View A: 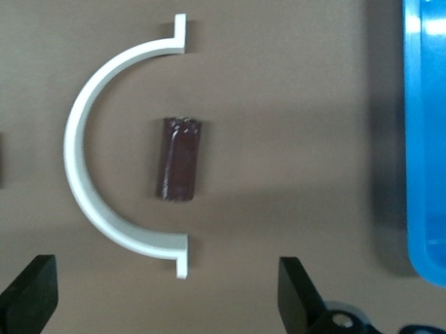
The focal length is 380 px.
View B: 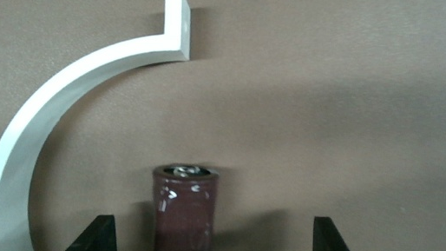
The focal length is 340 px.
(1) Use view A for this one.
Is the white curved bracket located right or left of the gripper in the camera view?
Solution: Left.
